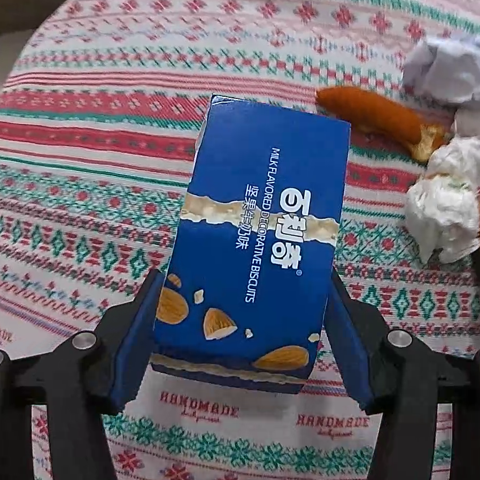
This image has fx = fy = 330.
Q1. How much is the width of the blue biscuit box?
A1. Roughly 0.053 metres

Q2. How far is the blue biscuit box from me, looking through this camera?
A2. Roughly 0.107 metres

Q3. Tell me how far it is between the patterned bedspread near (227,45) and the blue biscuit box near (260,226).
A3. Roughly 0.154 metres

